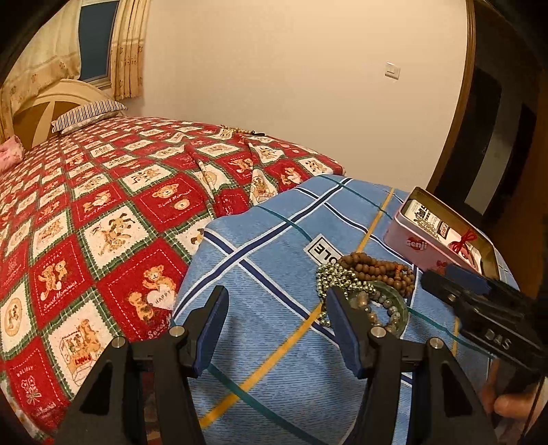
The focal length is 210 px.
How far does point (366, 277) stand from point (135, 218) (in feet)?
0.859

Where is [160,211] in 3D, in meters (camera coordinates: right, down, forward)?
(-0.142, -0.030, 0.229)

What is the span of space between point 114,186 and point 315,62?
1354 mm

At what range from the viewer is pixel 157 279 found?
17.5cm

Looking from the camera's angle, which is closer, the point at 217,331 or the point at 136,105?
the point at 217,331

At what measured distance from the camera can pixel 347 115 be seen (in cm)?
110.7

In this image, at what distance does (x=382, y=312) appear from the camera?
170mm

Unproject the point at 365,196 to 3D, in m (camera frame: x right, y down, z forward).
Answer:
(0.143, -0.064, 0.314)

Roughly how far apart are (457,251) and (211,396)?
36.6 centimetres

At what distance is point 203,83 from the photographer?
1.418 m

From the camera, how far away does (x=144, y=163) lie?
33.5 centimetres

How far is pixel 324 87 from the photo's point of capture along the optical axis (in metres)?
1.066

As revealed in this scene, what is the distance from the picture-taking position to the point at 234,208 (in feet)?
0.873

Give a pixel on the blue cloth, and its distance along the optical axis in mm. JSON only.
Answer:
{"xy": [274, 259], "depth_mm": 181}

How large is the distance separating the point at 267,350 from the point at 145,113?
228.4 cm

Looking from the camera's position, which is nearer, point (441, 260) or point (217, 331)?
point (217, 331)

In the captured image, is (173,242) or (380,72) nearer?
(173,242)

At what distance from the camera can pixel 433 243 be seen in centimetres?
20.1
